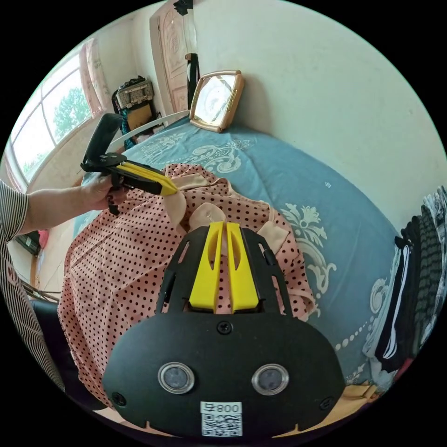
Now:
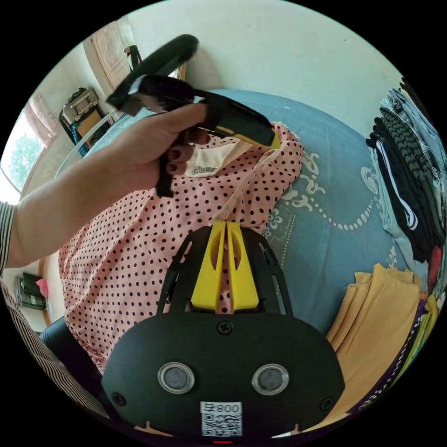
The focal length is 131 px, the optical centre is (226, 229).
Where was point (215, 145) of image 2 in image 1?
hidden
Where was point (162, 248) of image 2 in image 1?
hidden
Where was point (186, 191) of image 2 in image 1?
hidden
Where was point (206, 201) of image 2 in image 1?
hidden
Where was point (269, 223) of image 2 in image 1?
hidden
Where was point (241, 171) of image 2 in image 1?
hidden
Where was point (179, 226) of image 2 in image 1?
hidden
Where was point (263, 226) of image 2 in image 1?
hidden
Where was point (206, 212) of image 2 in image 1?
hidden
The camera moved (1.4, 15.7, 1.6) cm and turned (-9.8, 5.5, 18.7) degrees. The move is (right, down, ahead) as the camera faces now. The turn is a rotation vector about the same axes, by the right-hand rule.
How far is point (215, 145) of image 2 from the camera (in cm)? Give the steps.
Match in image 1: hidden, so can't triangulate
Estimated depth ~ 29.2 cm
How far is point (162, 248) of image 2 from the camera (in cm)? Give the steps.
Match in image 1: hidden, so can't triangulate
Estimated depth ~ 21.9 cm
